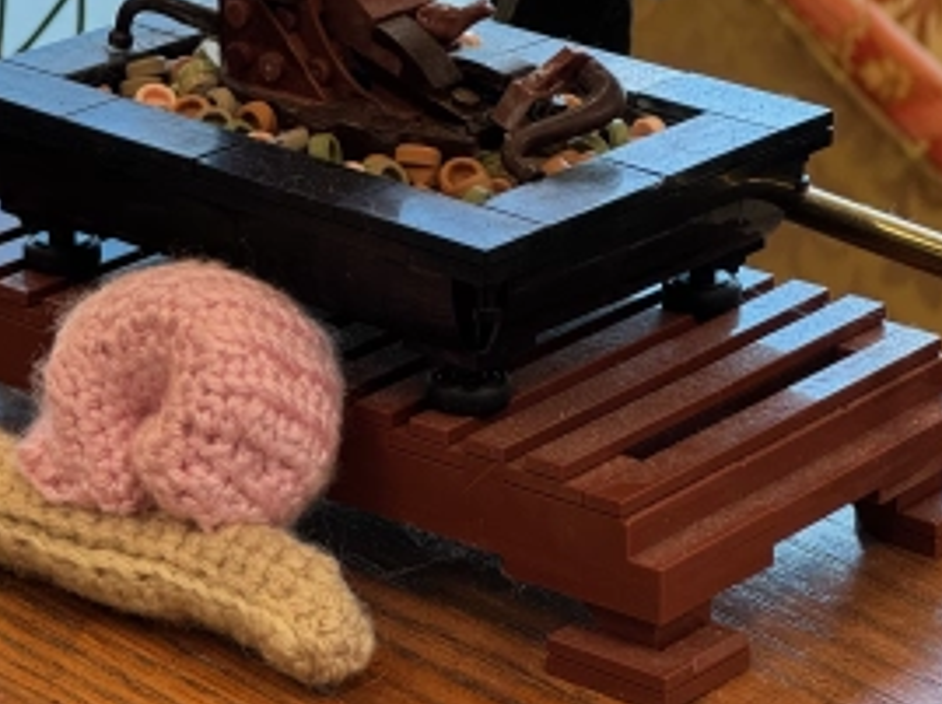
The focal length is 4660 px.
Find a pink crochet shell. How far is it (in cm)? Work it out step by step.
Position in the image: (187, 401)
Endpoints: (40, 404), (341, 397)
Size in the image = √((341 − 40)² + (404 − 397)²) = 301 px
Real size ≈ 4.7 cm
Distance from the camera = focal length × real size ÷ size in the image = 4660 × 4.7 ÷ 301 = 72.8 cm
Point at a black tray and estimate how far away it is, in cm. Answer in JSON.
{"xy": [379, 218], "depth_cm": 73.3}
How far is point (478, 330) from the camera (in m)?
0.735
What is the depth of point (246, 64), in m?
0.789
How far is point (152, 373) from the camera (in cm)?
73.8
